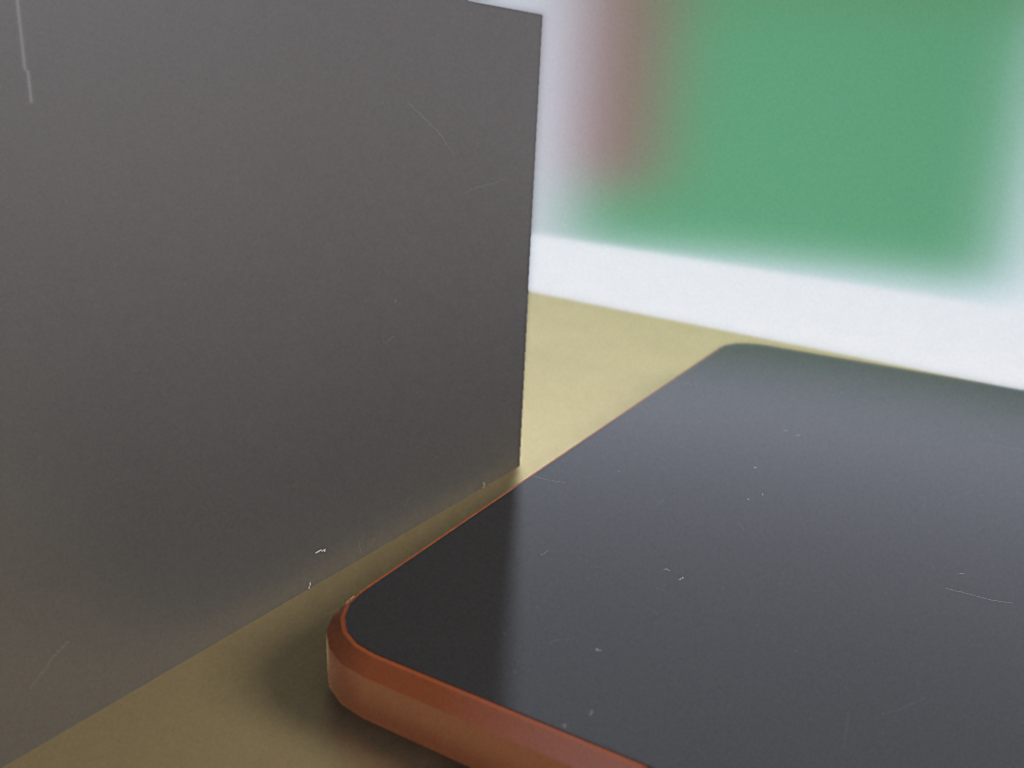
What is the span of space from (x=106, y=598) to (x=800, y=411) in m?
0.13

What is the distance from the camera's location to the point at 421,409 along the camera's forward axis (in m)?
0.13

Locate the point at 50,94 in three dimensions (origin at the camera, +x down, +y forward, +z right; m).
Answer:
(-0.025, 0.078, -0.039)

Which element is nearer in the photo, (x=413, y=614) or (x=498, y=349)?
(x=413, y=614)

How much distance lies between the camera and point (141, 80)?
85 mm

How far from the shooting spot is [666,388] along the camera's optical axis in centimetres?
18.3

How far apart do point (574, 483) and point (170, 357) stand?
0.06 m

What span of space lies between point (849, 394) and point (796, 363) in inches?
0.86

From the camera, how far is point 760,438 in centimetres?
15.8

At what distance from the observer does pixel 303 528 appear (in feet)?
0.38

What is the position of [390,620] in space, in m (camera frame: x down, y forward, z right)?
(0.026, 0.099, -0.013)

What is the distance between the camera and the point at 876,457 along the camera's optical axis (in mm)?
152

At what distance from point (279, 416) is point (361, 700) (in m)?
0.04

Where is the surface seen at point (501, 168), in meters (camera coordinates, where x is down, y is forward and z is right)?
(-0.033, 0.138, -0.002)

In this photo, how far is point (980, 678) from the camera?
3.70 inches

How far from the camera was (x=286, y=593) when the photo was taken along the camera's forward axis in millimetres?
116

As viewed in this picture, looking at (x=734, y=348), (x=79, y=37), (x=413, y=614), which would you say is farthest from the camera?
(x=734, y=348)

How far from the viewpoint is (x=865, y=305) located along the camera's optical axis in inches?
157.07

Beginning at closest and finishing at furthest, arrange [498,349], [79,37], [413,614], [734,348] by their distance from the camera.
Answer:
[79,37] < [413,614] < [498,349] < [734,348]

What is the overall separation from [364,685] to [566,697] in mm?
21

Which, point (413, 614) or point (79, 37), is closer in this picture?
point (79, 37)

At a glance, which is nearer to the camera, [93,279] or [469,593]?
[93,279]

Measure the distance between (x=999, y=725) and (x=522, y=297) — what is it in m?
0.09
